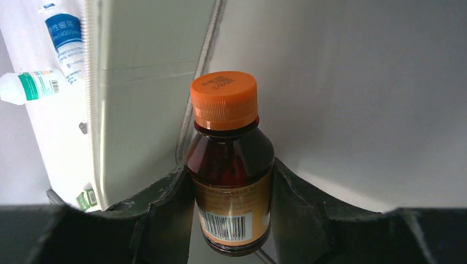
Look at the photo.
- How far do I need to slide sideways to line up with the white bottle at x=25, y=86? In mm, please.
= left: 293
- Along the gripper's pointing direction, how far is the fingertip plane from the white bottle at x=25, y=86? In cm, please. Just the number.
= 17.8
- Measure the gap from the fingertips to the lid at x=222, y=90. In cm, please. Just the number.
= 6.5
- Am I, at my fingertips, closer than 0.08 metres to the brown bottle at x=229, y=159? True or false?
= true
